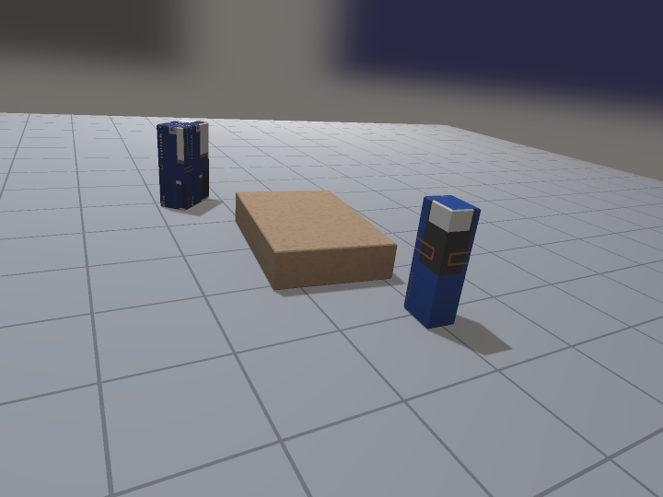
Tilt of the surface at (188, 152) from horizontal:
90 degrees
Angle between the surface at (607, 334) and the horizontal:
0 degrees
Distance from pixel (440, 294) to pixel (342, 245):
7.2 cm
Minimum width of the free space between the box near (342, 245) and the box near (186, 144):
4.8 cm
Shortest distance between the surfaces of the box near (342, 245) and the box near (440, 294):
3.6 cm
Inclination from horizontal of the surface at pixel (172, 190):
90 degrees
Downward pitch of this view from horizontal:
23 degrees
